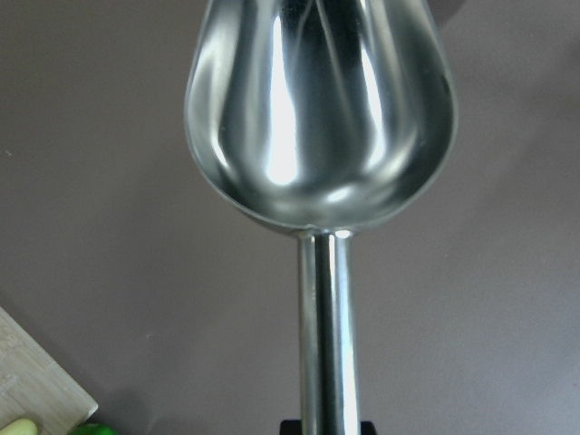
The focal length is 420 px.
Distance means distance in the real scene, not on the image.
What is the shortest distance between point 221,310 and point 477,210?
0.23 meters

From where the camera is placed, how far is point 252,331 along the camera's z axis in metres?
0.34

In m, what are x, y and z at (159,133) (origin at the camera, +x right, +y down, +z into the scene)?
(-0.111, -0.069, 0.352)

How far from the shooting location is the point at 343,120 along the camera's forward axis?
140 mm

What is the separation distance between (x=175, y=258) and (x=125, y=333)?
0.233 feet

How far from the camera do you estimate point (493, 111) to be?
1.189 ft

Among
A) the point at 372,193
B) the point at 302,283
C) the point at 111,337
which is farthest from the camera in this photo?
the point at 111,337

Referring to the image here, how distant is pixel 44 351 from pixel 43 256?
0.07m

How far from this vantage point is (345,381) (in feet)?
0.34

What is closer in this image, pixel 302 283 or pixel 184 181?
pixel 302 283

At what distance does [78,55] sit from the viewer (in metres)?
0.35

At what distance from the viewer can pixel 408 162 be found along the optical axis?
139 mm

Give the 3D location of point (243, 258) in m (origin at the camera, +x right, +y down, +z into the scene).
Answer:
(-0.039, 0.035, 0.346)

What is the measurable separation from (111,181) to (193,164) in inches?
2.72

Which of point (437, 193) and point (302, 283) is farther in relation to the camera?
point (437, 193)

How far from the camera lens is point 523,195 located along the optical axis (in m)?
0.36

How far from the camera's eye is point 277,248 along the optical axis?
347 mm

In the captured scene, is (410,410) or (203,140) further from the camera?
(410,410)

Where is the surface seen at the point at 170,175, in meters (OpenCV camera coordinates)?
(-0.100, -0.034, 0.349)

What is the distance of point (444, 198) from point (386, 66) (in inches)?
9.33

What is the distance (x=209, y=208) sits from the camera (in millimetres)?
348

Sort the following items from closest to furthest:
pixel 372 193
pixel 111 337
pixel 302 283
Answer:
1. pixel 302 283
2. pixel 372 193
3. pixel 111 337

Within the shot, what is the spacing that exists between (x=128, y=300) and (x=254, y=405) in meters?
0.13
